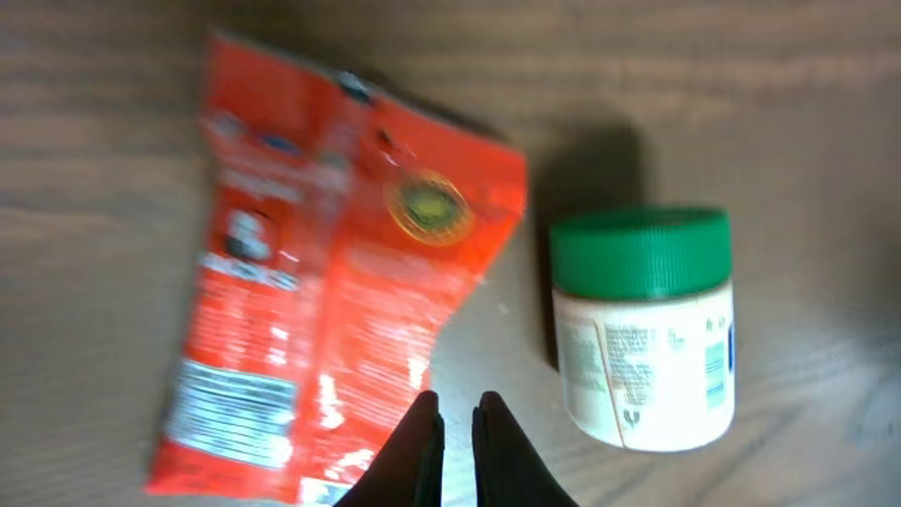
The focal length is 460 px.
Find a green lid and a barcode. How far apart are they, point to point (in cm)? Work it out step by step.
Green lid: pixel (637, 252), depth ≈ 15.2 cm
Barcode: pixel (714, 354), depth ≈ 15.6 cm
Difference in the image plane ≈ 4.5 cm
Depth difference = 15.6 − 15.2 = 0.4 cm
Straight-line distance = √(difference in the image plane² + depth difference²) = √(4.5² + 0.4²) = 4.5 cm
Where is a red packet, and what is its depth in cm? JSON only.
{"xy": [370, 197], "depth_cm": 15.3}
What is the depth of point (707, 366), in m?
0.16
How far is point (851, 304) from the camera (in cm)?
27.1
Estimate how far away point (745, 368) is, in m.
0.25
